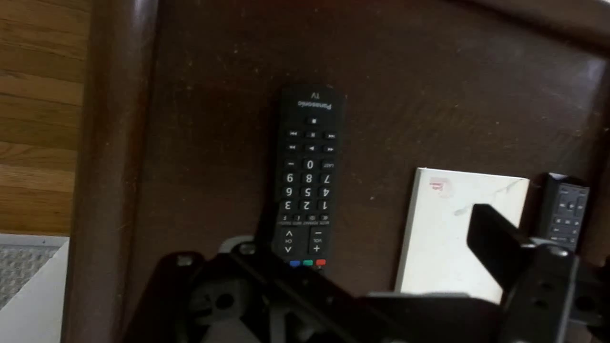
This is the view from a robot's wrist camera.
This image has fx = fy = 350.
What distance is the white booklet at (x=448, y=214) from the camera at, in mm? 326 mm
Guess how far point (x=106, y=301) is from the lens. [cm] 25.0 cm
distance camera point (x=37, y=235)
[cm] 89.0 cm
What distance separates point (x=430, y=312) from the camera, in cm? 8.9 cm
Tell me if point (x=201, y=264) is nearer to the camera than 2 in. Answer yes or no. no
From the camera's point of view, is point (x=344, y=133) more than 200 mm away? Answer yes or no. yes
